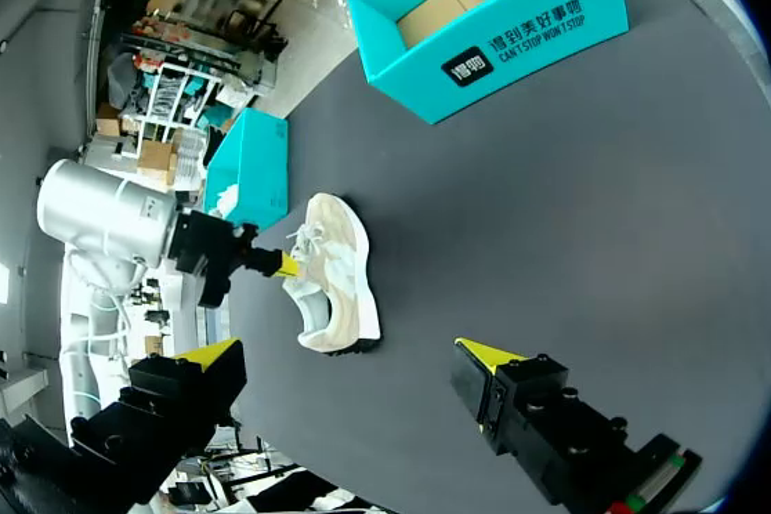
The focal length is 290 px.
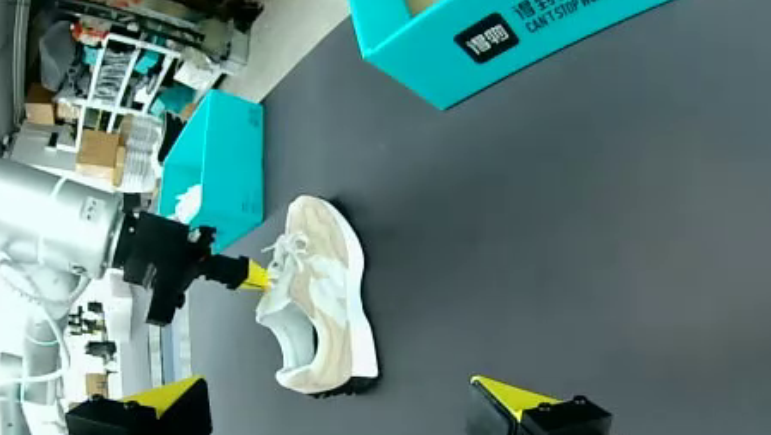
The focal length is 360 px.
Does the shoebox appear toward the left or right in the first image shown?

Left.

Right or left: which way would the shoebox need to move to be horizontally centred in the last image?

Right.

